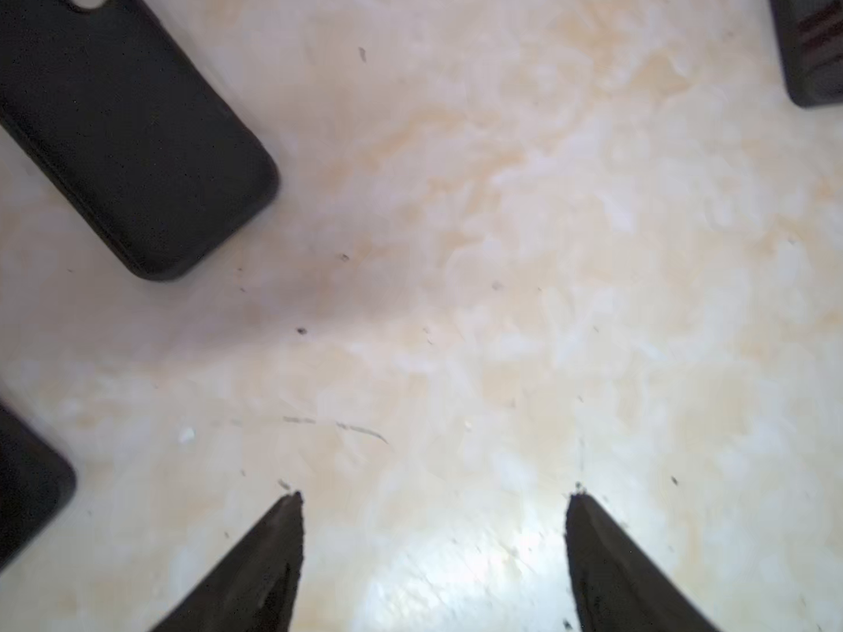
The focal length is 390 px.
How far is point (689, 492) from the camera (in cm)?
21.0
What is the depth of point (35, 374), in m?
0.16
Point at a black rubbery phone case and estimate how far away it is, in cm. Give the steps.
Pixel: (86, 82)
Opposite edges: (22, 147), (161, 25)
Size in the image = √((161 - 22)² + (147 - 25)²) = 185 px
Physical size ≈ 7.5 cm
Distance = focal length · physical size / size in the image = 390 · 7.5 / 185 = 15.8 cm
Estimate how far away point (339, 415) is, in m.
0.18
